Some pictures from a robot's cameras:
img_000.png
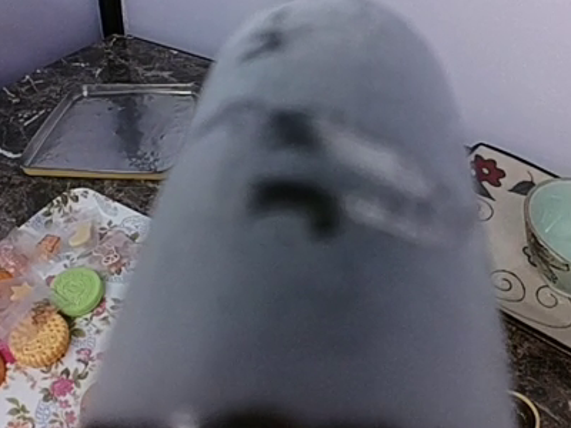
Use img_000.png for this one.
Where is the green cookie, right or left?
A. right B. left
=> B. left
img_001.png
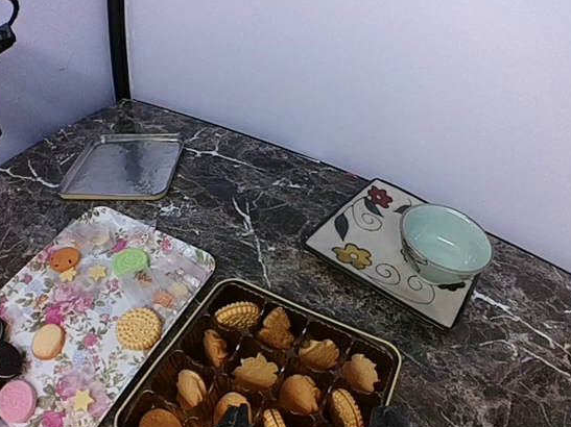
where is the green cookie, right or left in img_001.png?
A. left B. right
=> A. left
